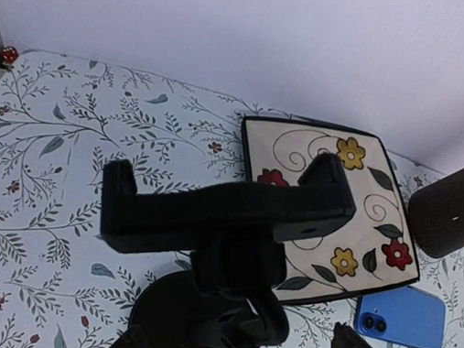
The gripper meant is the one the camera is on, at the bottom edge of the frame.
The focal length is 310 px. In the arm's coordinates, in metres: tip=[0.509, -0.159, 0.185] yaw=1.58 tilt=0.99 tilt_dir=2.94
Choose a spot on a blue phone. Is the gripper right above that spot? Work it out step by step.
Blue phone: at (405, 316)
Going straight down, the gripper lands at: (216, 342)
Error right in the image: about 0.255 m
Error up in the image: about 0.016 m
Image right, in the arm's axes = (cos(yaw), sin(yaw)) = (cos(1.58), sin(1.58)) = (-0.009, 1.000)
Image up, in the arm's axes = (-sin(yaw), cos(yaw)) = (-1.000, -0.009)
Move = error right * image right + error up * image up = 0.255 * (-0.009, 1.000) + 0.016 * (-1.000, -0.009) = (-0.018, 0.255) m
Goal = tip + move = (0.509, -0.159) + (-0.018, 0.255) = (0.491, 0.096) m
Length of the move = sqrt((-0.018)^2 + 0.255^2) = 0.256 m
Lined up (within 0.02 m)? 0.256 >= 0.02, so no
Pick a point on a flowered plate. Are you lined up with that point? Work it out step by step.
Flowered plate: at (369, 256)
Going straight down, the gripper lands at: (216, 342)
Error right in the image: about 0.204 m
Error up in the image: about 0.088 m
Image right, in the arm's axes = (cos(yaw), sin(yaw)) = (cos(1.58), sin(1.58)) = (-0.009, 1.000)
Image up, in the arm's axes = (-sin(yaw), cos(yaw)) = (-1.000, -0.009)
Move = error right * image right + error up * image up = 0.204 * (-0.009, 1.000) + 0.088 * (-1.000, -0.009) = (-0.090, 0.203) m
Goal = tip + move = (0.509, -0.159) + (-0.090, 0.203) = (0.419, 0.044) m
Length of the move = sqrt((-0.090)^2 + 0.203^2) = 0.222 m
Lined up (within 0.02 m)? 0.222 >= 0.02, so no
